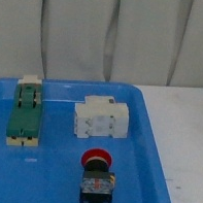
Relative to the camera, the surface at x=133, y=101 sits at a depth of 65.0 cm.
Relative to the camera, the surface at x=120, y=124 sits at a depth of 58.9 cm.
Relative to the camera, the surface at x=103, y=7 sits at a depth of 66.2 cm.
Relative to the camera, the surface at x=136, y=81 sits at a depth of 74.1 cm.
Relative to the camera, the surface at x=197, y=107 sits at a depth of 70.2 cm.
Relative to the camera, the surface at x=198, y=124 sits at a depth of 65.5 cm.
